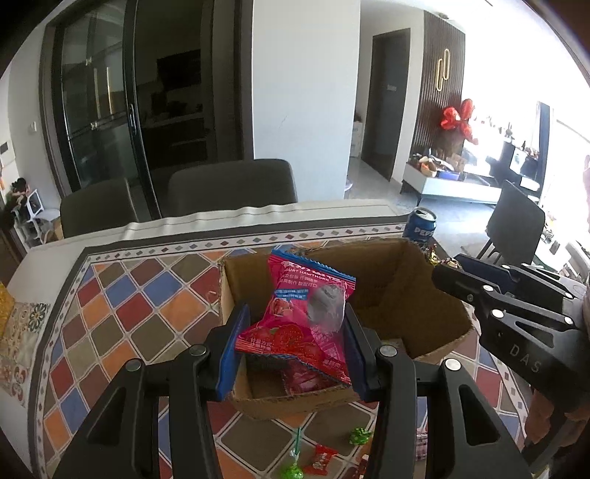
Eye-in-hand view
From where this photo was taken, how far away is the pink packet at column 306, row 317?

Around 0.099 meters.

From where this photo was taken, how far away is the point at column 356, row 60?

Around 0.921 meters.

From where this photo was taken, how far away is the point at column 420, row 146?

Around 2.069 meters.

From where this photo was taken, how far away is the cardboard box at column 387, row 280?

Around 0.310 meters.

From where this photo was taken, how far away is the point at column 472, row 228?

Around 1.918 meters.

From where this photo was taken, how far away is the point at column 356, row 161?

Around 3.199 meters.

